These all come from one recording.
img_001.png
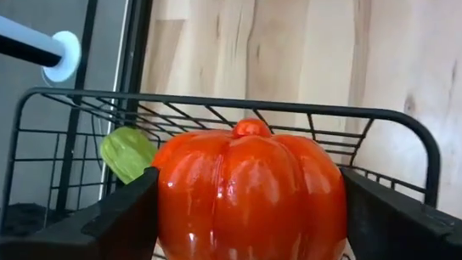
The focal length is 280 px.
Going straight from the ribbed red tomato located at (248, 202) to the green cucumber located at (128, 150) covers 20.7 cm.
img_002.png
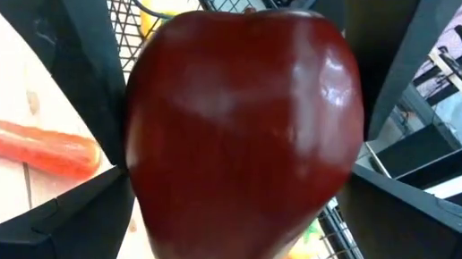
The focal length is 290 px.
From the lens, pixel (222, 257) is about 7.8 cm away.
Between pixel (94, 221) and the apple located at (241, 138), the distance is 4.4 cm.
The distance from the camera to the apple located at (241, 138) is 6.6 cm.
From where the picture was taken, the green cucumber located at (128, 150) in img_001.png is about 25.8 cm away.
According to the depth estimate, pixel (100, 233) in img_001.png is 5.9 cm from the camera.
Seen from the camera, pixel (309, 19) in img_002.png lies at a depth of 7.1 cm.
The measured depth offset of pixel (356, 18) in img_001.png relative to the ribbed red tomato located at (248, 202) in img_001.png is 17.2 cm.
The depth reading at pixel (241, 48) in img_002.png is 6.7 cm.
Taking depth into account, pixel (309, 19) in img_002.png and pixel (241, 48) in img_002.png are 1.9 cm apart.
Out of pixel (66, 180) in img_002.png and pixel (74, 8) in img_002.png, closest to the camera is pixel (74, 8) in img_002.png.
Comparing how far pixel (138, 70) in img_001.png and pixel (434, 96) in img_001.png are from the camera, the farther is pixel (138, 70) in img_001.png.
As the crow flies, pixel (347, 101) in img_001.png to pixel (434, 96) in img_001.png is 6.5 cm.
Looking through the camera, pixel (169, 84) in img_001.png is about 31.4 cm away.
